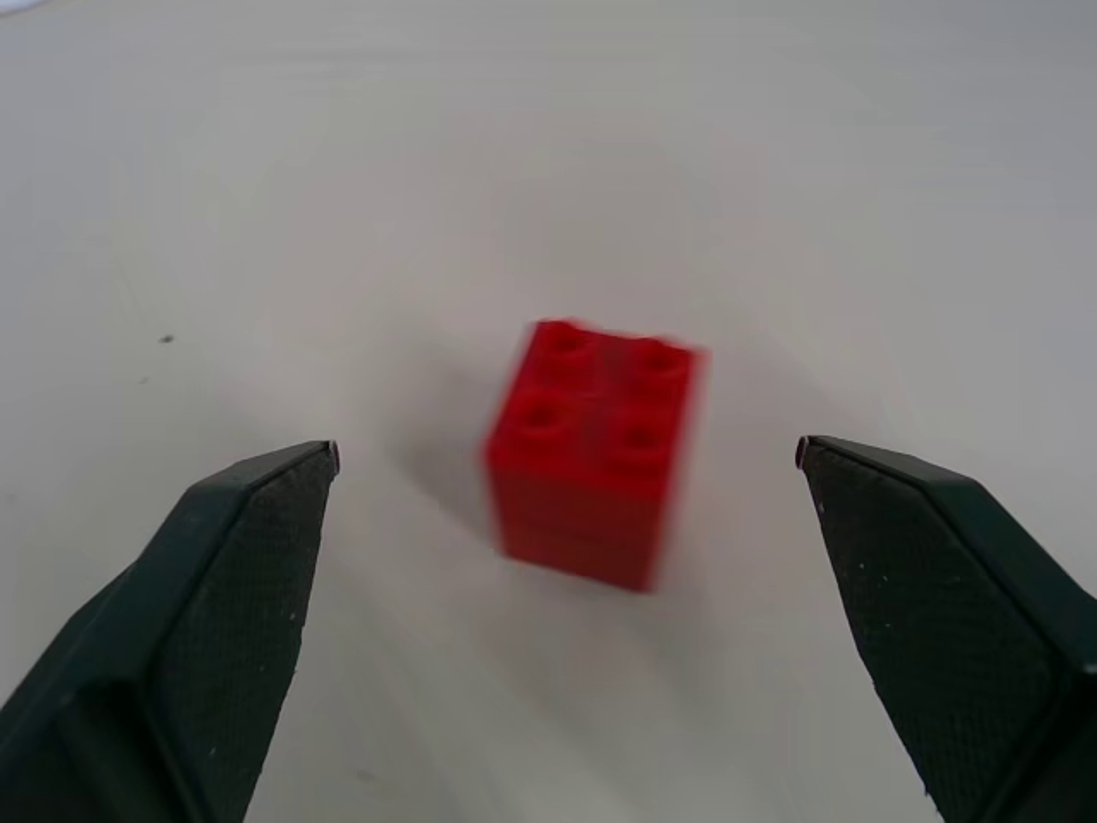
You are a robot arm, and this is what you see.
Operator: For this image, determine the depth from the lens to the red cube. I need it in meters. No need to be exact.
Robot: I'd say 0.11 m.
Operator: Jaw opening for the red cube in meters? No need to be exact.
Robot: That'd be about 0.03 m.
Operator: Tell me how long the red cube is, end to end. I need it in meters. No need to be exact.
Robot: around 0.05 m
